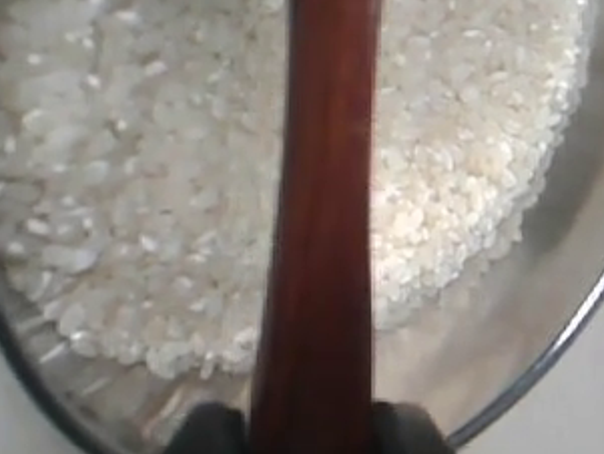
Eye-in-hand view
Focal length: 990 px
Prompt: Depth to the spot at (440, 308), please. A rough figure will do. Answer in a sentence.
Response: The camera is separated from the spot at (440, 308) by 19 centimetres.

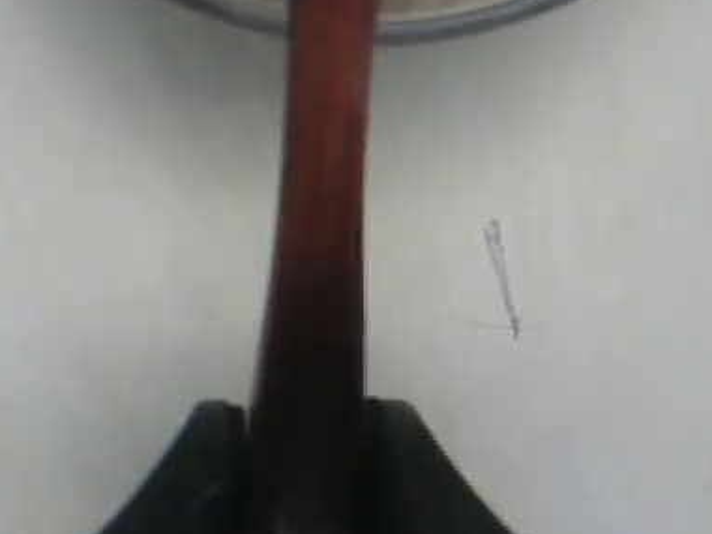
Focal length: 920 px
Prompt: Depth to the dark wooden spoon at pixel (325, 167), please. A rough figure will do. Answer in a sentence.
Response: The camera is separated from the dark wooden spoon at pixel (325, 167) by 9 centimetres.

